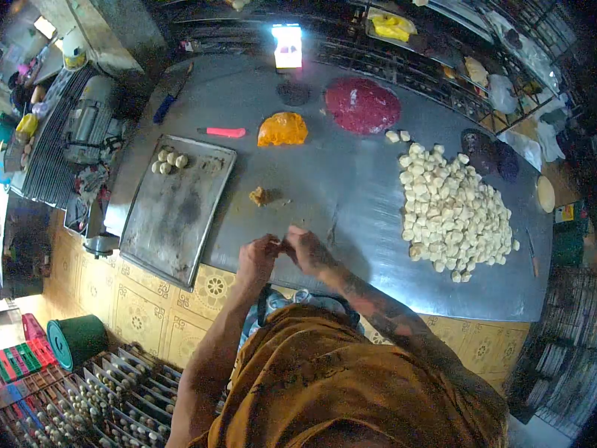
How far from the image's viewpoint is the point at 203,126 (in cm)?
66.5

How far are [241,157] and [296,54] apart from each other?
13.71 inches

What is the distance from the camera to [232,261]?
637mm

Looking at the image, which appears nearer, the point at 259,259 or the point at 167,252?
the point at 259,259

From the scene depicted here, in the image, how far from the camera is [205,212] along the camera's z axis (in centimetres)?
63.8

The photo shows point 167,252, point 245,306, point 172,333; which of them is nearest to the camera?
point 245,306

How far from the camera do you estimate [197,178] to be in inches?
25.44

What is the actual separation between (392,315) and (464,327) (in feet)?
4.790

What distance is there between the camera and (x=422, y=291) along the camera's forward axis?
62.2 centimetres

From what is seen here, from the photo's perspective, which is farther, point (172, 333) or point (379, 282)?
point (172, 333)

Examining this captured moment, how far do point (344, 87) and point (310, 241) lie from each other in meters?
0.511

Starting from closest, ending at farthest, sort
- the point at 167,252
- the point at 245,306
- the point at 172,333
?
the point at 245,306 < the point at 167,252 < the point at 172,333

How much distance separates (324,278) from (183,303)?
126.4cm

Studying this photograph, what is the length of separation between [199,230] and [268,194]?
0.231 meters

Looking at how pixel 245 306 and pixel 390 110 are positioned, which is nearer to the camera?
pixel 245 306

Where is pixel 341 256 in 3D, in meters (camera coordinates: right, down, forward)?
(0.120, 0.092, 0.637)

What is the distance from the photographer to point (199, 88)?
0.663 m

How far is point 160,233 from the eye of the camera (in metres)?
0.628

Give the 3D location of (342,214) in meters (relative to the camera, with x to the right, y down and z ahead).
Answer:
(0.127, -0.029, 0.654)

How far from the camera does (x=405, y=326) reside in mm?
391

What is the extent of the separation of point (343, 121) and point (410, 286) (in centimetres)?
54.5

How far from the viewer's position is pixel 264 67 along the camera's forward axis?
67.9 centimetres

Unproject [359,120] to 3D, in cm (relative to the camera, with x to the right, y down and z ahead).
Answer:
(18.8, -31.9, 64.0)
